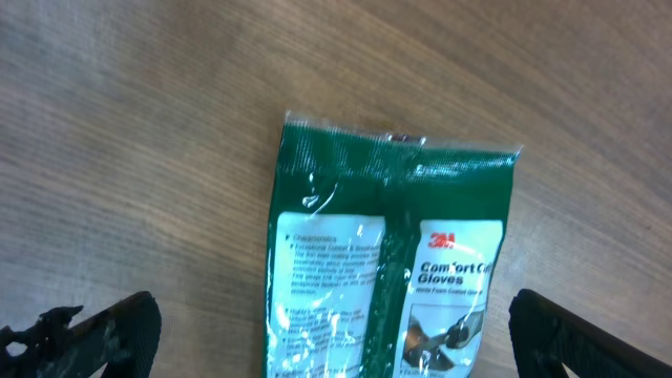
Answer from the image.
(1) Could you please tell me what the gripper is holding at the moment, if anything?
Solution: Nothing.
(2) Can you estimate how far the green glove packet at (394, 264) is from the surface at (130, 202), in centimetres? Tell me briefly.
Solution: Around 12.5 cm, point to point.
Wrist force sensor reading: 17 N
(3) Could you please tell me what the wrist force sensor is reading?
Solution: 17 N.
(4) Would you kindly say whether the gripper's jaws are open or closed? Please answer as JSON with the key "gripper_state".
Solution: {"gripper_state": "open"}
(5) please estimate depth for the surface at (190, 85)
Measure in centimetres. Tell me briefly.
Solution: Close to 14.5 cm.
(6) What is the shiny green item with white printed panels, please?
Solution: A packet of gloves.
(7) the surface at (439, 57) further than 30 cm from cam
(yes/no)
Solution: no
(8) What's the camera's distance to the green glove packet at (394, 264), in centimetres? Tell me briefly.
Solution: I'd estimate 17.2 cm.
